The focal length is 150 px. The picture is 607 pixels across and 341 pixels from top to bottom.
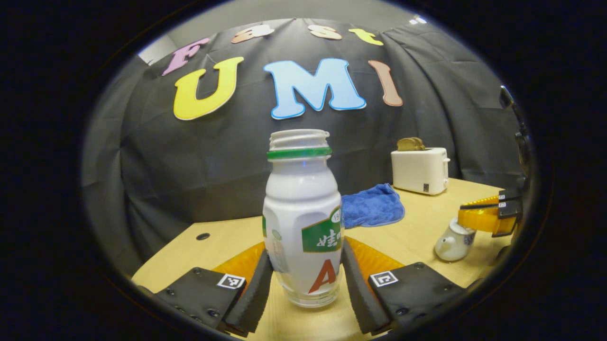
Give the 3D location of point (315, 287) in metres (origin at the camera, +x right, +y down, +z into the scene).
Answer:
(0.009, 0.105, 0.090)

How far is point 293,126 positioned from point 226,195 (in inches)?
14.96

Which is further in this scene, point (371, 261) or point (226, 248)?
point (226, 248)

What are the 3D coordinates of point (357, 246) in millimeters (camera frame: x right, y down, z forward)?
(46, 70, 111)

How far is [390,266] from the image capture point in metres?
0.071

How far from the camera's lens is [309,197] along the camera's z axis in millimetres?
82

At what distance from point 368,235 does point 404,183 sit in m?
0.320

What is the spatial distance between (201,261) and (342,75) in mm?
880

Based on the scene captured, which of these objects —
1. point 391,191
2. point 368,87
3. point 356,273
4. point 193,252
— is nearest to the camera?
point 356,273

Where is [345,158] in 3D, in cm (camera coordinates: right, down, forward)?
(15.2, -6.4, 54.3)

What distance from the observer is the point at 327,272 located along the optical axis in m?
0.089

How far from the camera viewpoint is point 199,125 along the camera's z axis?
18.29 inches

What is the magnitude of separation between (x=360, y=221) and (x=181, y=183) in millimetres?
672

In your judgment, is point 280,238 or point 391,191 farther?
point 391,191

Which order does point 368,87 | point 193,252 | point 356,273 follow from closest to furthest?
point 356,273 < point 193,252 < point 368,87

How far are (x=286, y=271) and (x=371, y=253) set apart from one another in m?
0.067

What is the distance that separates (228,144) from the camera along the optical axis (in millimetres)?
489

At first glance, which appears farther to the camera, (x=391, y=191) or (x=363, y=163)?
(x=363, y=163)

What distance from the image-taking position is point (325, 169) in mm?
93

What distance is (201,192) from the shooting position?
0.495 meters

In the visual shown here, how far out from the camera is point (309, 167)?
0.087m

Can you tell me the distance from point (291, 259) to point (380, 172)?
584 millimetres

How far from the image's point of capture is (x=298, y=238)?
8.1 centimetres
